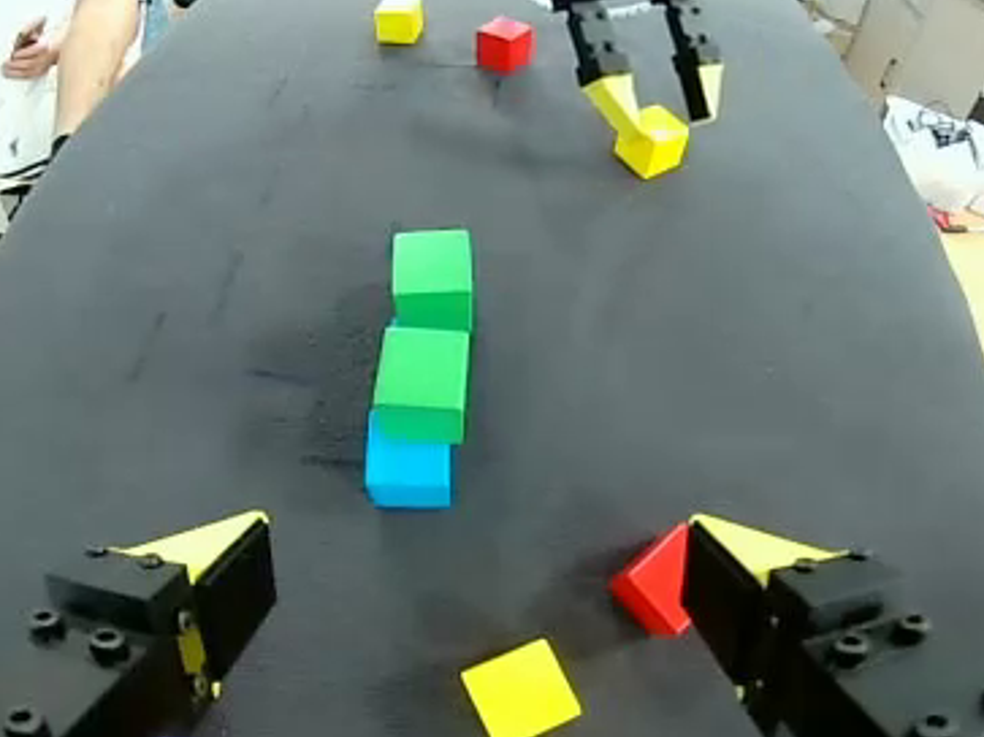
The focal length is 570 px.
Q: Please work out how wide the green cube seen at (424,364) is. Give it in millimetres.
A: 29 millimeters
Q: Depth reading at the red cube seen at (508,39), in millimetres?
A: 374 millimeters
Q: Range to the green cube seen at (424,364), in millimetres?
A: 194 millimeters
